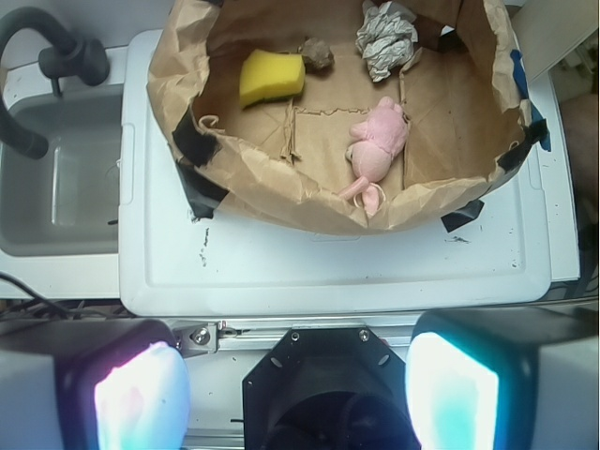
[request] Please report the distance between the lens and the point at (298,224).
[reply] around 18.1 centimetres
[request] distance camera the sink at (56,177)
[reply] around 37.0 centimetres
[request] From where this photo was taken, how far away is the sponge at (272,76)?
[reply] around 26.6 centimetres
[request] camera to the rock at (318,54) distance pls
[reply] around 27.5 centimetres
